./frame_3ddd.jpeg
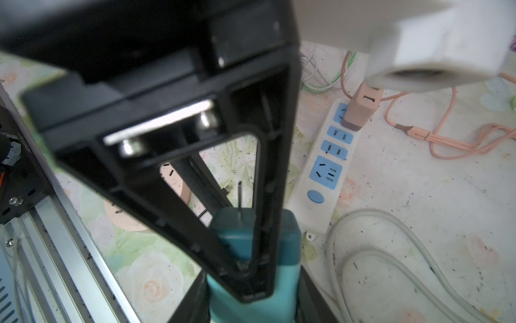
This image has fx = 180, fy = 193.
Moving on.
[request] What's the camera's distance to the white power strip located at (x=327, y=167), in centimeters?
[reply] 23.6
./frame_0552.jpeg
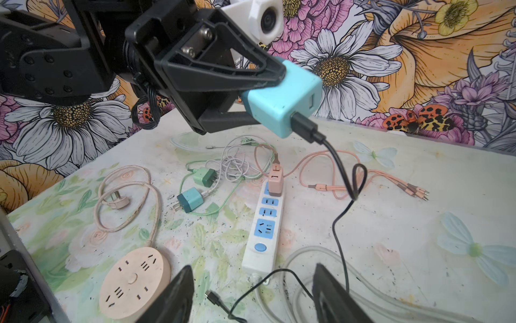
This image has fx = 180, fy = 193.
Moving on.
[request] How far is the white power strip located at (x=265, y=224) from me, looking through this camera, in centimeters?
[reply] 33.9
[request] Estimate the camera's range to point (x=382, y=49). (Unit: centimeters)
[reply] 46.1
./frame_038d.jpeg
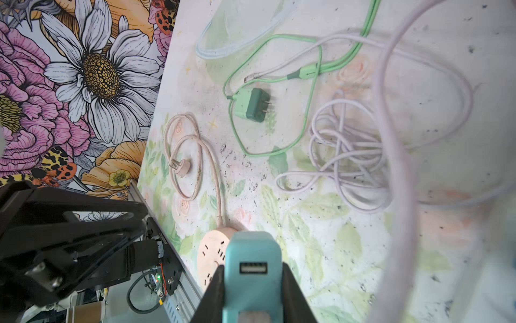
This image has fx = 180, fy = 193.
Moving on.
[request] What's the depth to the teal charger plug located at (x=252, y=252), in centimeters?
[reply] 8.0
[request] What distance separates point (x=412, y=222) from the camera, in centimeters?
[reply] 15.3
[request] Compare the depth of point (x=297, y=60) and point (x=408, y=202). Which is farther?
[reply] point (x=297, y=60)
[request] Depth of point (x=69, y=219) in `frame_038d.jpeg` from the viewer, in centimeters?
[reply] 15.2
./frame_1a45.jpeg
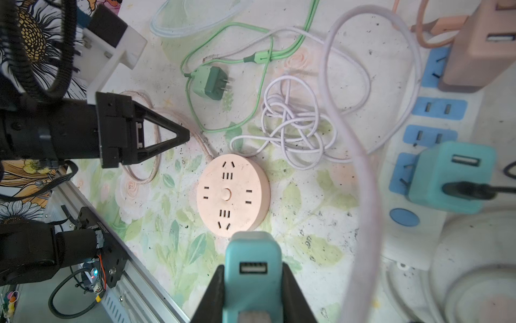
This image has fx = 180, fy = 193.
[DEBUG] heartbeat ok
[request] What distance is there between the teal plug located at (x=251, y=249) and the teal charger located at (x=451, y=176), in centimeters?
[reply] 13.0
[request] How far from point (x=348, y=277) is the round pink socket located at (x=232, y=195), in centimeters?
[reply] 15.3
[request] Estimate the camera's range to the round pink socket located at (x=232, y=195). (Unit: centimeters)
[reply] 23.1
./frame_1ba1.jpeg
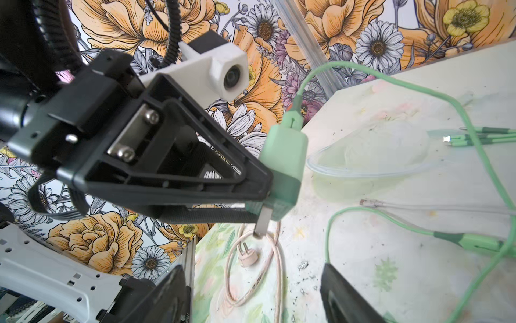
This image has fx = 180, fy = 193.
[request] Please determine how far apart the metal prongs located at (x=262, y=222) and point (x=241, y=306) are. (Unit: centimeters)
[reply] 27.3
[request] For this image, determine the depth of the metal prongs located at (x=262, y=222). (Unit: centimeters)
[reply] 10.4
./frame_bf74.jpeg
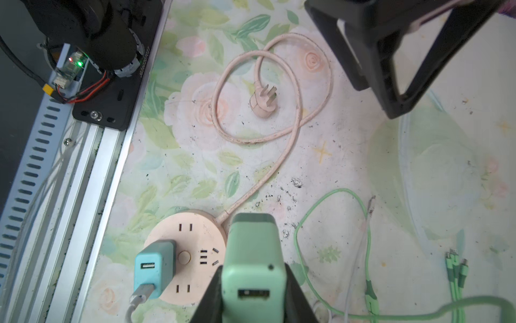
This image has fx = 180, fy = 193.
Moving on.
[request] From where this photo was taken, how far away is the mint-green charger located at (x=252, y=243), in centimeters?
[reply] 8.3
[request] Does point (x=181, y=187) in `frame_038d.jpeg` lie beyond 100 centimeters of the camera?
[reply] no
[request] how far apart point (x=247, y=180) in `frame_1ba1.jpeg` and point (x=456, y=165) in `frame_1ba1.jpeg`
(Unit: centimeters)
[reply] 28.4
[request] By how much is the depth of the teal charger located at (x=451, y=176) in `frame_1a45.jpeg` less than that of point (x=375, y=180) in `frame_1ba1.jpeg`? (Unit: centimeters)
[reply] 17.3
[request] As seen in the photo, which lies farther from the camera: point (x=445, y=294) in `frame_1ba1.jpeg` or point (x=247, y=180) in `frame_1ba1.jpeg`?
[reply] point (x=445, y=294) in `frame_1ba1.jpeg`
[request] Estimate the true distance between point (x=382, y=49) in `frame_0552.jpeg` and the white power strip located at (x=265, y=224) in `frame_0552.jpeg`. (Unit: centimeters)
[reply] 50.6
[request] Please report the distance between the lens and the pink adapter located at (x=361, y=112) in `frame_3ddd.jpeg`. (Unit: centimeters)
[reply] 22.0
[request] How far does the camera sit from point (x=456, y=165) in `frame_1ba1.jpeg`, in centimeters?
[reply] 22.0
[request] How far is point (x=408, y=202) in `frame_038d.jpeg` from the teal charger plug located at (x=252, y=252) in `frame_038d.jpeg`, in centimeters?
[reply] 15.6
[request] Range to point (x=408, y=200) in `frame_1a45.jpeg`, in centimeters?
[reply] 14.9
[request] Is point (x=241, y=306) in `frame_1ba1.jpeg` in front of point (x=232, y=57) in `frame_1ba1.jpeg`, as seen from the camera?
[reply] no
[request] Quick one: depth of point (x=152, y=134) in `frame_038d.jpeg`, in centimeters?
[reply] 55.6
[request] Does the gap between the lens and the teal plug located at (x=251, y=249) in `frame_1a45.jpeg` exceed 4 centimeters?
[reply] yes
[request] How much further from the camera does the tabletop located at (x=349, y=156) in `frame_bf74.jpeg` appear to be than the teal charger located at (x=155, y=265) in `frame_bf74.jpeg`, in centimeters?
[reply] 10.4
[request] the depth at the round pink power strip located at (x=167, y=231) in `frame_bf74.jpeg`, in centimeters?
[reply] 21.9
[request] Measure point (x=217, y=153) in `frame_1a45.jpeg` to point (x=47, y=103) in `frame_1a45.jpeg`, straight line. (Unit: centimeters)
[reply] 17.9
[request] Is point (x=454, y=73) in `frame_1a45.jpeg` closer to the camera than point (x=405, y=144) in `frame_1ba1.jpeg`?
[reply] yes
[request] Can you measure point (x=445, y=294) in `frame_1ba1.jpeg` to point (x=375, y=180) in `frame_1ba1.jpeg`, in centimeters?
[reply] 15.4
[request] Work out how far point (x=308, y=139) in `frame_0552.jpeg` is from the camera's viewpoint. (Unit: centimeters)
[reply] 11.5
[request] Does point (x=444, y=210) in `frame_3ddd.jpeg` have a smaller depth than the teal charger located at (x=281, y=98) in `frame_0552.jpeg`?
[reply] no
